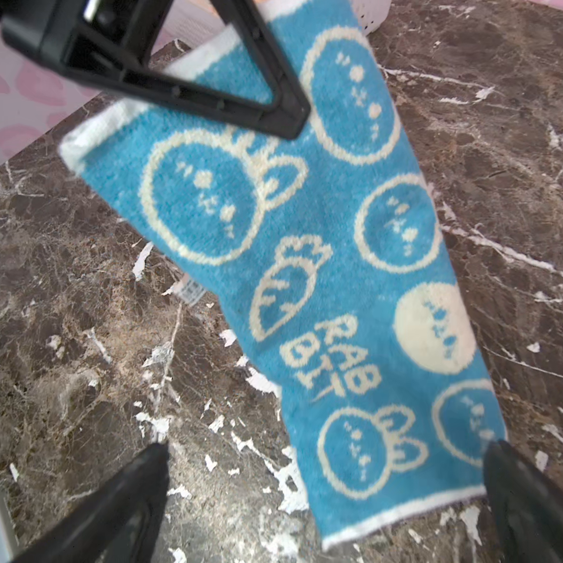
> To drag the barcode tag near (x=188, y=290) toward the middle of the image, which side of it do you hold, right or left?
right
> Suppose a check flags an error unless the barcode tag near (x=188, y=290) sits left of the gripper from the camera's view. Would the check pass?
yes
